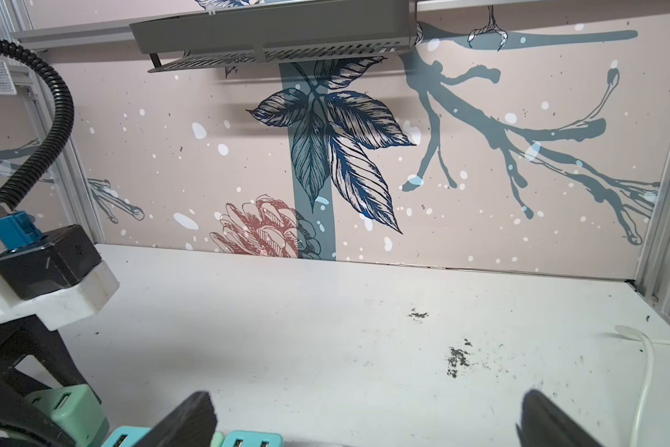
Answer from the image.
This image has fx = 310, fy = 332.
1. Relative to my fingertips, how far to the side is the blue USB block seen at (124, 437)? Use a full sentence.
The off-center distance of the blue USB block seen at (124, 437) from the gripper centerline is 16.9 cm to the left.
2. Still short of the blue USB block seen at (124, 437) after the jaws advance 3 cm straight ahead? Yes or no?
Yes
